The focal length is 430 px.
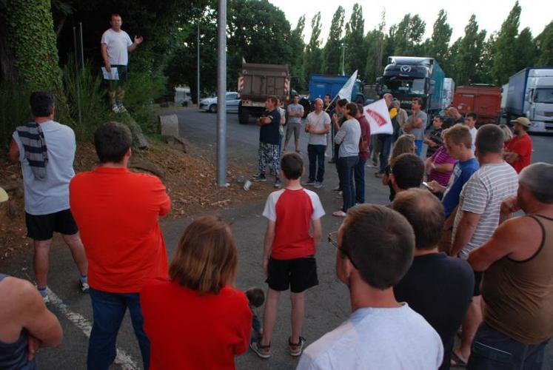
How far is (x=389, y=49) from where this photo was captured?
2463 inches

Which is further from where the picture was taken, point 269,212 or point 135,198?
point 269,212

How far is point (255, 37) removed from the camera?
41.4m

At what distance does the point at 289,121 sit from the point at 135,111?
4.19m

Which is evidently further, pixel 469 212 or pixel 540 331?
pixel 469 212

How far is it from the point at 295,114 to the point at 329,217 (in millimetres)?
5122

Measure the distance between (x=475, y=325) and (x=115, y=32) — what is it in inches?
321

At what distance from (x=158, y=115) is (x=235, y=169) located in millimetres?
2690

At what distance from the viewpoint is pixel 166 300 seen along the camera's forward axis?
184 cm

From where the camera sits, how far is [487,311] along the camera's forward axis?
2.41m

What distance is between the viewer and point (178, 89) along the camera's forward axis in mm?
60344

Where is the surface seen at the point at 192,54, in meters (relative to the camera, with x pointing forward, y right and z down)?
(39.97, -7.81, -12.20)

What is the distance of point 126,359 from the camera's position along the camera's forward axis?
10.8ft

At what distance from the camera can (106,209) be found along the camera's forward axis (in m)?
2.50

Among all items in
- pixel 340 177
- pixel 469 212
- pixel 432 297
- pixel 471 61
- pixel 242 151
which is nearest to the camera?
pixel 432 297

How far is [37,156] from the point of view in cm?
363

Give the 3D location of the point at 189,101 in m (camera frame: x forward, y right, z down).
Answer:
(39.91, -8.14, -7.83)

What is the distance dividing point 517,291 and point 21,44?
8031mm

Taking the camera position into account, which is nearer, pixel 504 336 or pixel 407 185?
pixel 504 336

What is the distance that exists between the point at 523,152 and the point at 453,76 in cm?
5969

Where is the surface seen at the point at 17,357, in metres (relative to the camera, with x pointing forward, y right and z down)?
(1.69, -1.02, 0.68)

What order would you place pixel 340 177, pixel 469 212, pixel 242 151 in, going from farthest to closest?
1. pixel 242 151
2. pixel 340 177
3. pixel 469 212

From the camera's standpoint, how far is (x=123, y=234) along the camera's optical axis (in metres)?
2.54
